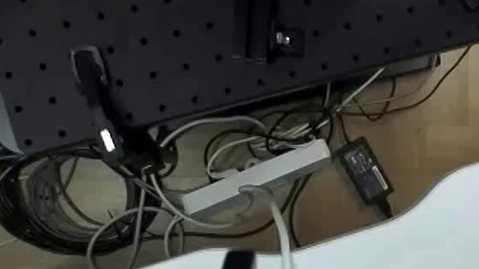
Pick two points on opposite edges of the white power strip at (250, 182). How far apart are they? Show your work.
Physical size ≈ 31.5 cm
Edge pixels: (184, 210), (329, 150)
Size in pixels = √((329 − 184)² + (210 − 150)²) = 157 px
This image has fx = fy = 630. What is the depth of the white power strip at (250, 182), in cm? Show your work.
Distance = focal length × physical size / size in pixels = 630 × 31.5 / 157 = 126.4 cm
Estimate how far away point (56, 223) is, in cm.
129.9
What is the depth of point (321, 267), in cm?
62.1
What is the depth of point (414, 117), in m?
1.351
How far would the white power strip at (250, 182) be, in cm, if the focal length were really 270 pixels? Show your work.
Distance = focal length × physical size / size in pixels = 270 × 31.5 / 157 = 54.2 cm
